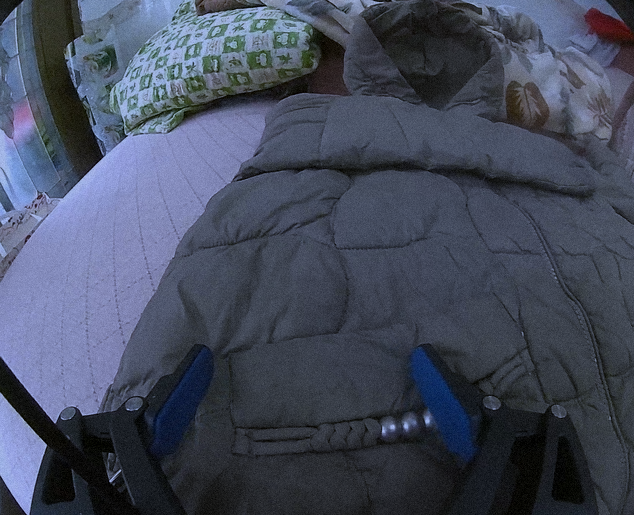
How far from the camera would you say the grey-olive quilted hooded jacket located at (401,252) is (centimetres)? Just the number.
13.8
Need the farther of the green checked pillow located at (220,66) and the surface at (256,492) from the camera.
green checked pillow located at (220,66)
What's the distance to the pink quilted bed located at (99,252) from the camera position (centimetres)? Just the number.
21.1
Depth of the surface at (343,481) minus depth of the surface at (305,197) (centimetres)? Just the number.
-11.0
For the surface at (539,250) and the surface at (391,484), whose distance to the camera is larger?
surface at (539,250)
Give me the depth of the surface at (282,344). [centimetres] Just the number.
10.6
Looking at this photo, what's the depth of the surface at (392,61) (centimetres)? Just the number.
33.9
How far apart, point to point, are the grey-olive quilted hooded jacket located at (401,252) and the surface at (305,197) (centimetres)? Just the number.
7.6
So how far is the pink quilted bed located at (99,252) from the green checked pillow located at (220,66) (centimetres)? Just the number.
40.1
